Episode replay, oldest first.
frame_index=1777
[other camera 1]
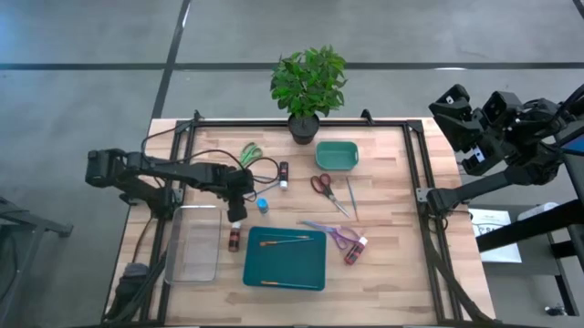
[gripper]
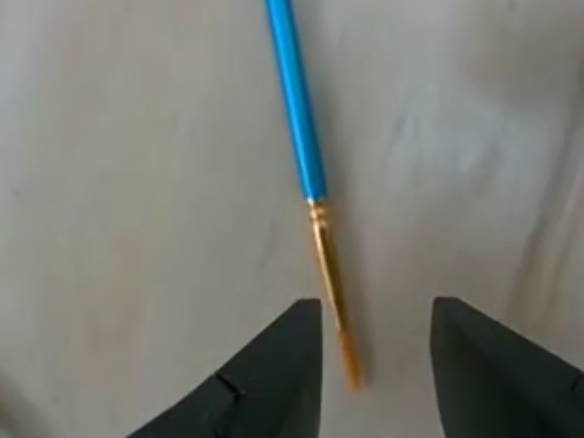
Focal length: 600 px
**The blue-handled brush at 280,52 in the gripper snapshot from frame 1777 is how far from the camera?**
Depth: 12.0cm.

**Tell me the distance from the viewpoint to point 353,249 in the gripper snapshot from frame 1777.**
I'd say 12.4cm.

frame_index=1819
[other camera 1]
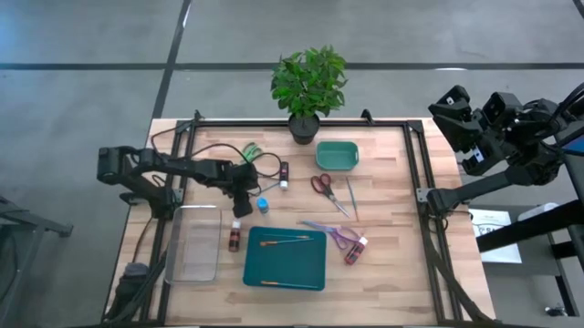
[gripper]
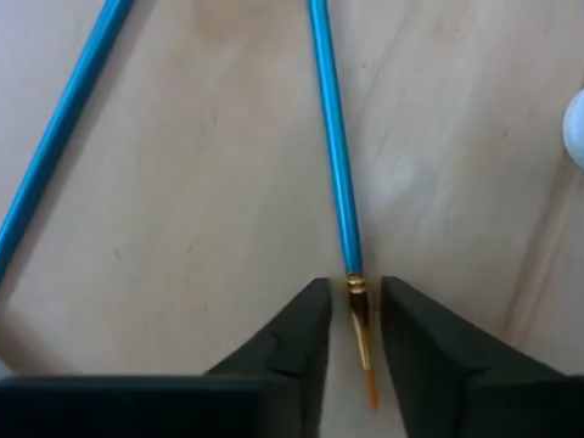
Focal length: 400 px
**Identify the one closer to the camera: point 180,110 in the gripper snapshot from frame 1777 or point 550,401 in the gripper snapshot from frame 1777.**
It's point 550,401 in the gripper snapshot from frame 1777.

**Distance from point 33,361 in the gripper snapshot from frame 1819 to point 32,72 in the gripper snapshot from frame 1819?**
Best guess: 7.2cm.

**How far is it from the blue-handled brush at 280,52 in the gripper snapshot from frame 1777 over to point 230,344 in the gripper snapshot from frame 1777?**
It's about 6.1cm.

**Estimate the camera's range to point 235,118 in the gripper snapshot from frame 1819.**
Its depth is about 9.8cm.

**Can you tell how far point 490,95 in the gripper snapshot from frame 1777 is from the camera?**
Looks like 12.0cm.

